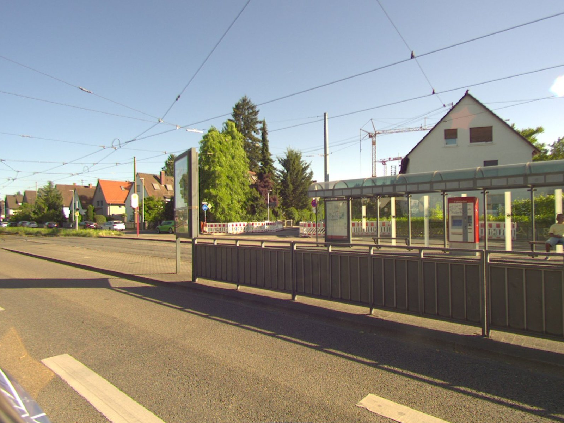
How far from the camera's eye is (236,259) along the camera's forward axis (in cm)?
674

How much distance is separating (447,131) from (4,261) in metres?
30.6

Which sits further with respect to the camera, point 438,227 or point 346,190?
point 438,227

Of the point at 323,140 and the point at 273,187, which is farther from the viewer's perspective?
the point at 273,187

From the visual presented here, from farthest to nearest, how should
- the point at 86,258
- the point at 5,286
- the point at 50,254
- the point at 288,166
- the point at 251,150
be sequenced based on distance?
the point at 251,150, the point at 288,166, the point at 50,254, the point at 86,258, the point at 5,286

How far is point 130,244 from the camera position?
22.0 metres

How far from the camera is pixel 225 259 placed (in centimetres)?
692

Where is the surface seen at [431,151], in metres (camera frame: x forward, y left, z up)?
(29.93, -12.87, 5.01)

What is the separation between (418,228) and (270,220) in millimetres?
24349

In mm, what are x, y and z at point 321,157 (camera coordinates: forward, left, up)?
(30356, -3420, 4555)

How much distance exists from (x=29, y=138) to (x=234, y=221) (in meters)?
24.1

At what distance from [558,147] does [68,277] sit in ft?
186

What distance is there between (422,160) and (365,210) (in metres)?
17.4

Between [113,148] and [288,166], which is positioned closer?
[113,148]

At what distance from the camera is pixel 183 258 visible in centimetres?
1327

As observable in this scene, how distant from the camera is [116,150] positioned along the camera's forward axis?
1893 cm

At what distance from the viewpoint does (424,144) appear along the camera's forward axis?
3009 cm

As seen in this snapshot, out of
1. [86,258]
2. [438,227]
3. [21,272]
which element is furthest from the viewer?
[438,227]

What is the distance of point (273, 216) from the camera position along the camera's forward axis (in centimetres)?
4744

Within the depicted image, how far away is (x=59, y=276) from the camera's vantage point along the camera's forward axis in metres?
9.67

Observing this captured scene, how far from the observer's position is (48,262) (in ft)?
42.2

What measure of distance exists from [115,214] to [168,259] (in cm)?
6833

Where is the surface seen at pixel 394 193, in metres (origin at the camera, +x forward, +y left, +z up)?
(14.55, -4.68, 0.73)
